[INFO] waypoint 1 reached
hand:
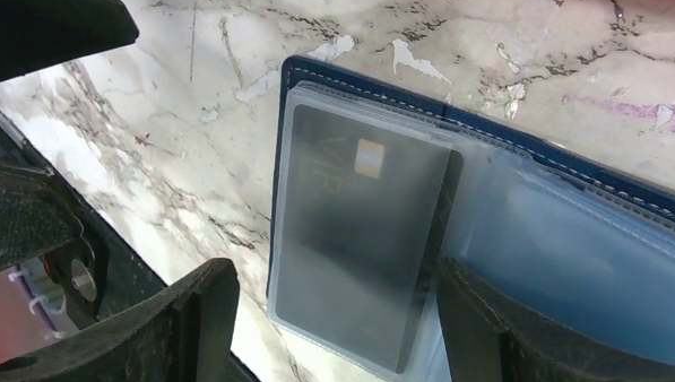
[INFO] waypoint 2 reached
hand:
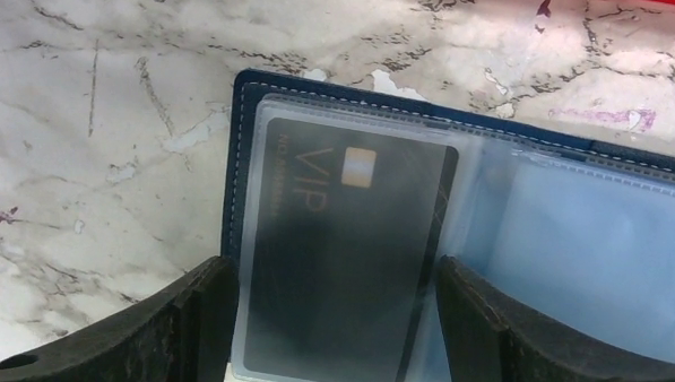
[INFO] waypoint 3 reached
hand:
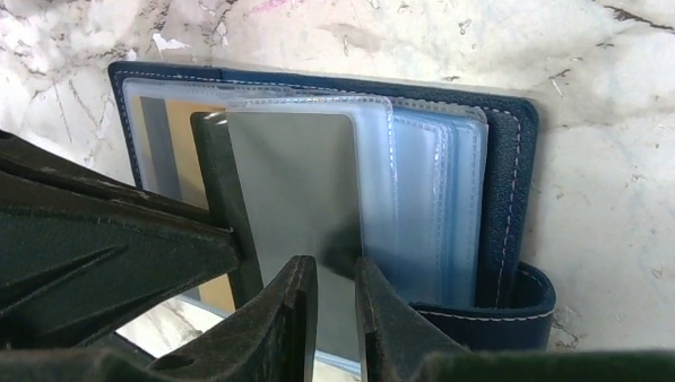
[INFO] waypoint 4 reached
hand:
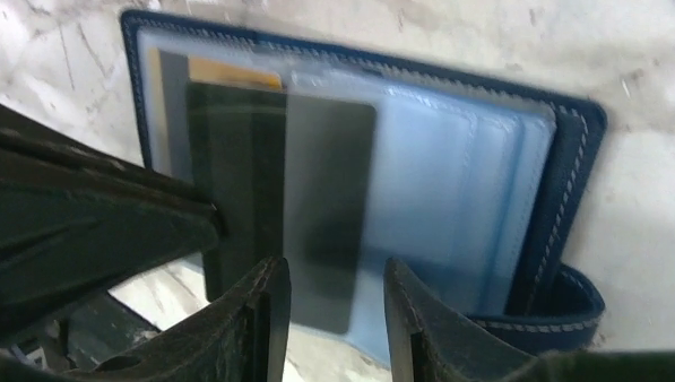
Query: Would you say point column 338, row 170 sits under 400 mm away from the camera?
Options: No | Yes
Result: Yes
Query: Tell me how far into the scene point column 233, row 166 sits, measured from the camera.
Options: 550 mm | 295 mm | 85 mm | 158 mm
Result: 158 mm
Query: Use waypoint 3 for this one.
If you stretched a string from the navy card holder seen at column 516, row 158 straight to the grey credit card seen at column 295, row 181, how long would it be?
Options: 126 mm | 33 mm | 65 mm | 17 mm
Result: 65 mm
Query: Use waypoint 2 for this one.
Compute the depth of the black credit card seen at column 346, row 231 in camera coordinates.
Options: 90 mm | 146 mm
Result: 146 mm
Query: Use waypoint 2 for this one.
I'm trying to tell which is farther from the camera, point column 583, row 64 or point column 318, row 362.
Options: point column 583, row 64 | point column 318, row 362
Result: point column 318, row 362
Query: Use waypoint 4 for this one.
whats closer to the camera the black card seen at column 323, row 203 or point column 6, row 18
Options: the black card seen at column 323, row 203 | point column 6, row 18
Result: the black card seen at column 323, row 203
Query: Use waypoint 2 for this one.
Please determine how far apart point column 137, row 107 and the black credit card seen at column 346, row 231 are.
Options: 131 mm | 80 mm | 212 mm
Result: 80 mm
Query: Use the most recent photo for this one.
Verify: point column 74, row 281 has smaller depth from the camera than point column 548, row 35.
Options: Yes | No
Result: No
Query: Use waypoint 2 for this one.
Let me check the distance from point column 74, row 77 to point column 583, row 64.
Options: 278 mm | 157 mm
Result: 157 mm
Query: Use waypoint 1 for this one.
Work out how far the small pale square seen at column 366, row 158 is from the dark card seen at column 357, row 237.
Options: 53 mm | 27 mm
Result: 27 mm
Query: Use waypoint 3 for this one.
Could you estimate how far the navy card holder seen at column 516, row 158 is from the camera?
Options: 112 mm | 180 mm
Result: 112 mm
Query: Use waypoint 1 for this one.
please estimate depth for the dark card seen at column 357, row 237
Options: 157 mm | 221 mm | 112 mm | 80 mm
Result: 157 mm
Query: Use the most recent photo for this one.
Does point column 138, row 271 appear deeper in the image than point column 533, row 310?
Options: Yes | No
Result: Yes
